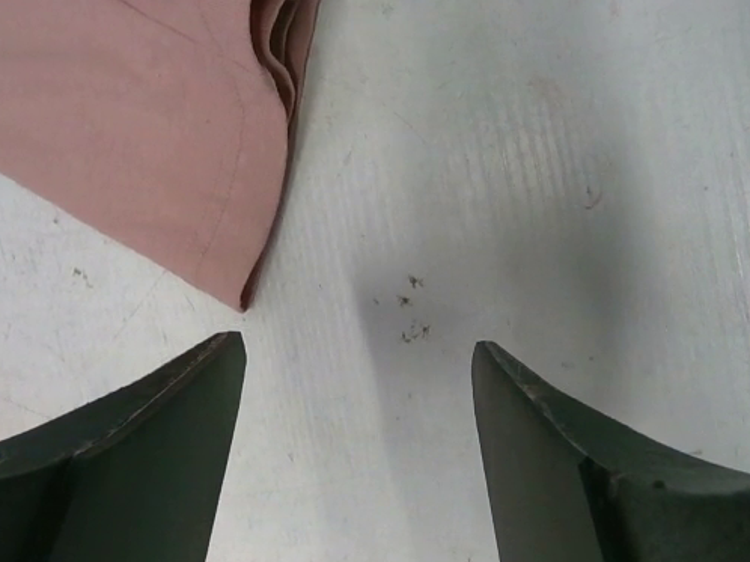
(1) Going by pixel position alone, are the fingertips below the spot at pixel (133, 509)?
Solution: No.
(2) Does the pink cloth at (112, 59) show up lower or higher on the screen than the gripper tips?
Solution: In the camera image, the pink cloth at (112, 59) appears higher than the gripper tips.
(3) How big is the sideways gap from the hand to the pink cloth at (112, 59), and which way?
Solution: Around 10 centimetres left.
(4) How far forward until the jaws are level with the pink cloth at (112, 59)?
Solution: 12 centimetres from the fingertips.
